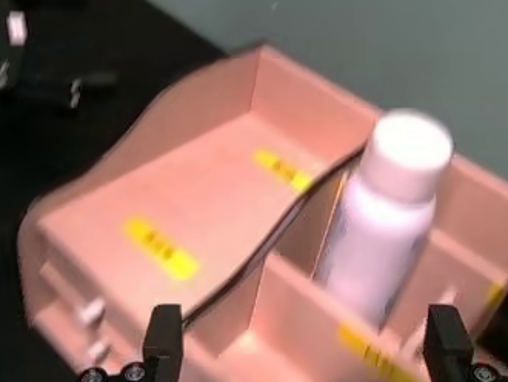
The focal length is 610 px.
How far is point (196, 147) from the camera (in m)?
0.399
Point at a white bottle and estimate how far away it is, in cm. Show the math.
Location: (384, 210)
Endpoints: (342, 192), (426, 234)
Apparent size = sqrt((426 - 342)^2 + (234 - 192)^2) = 94 px
Real size ≈ 4.1 cm
Depth = focal length * real size / apparent size = 610 * 4.1 / 94 = 26.6 cm
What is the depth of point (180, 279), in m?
0.309
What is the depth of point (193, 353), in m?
0.270
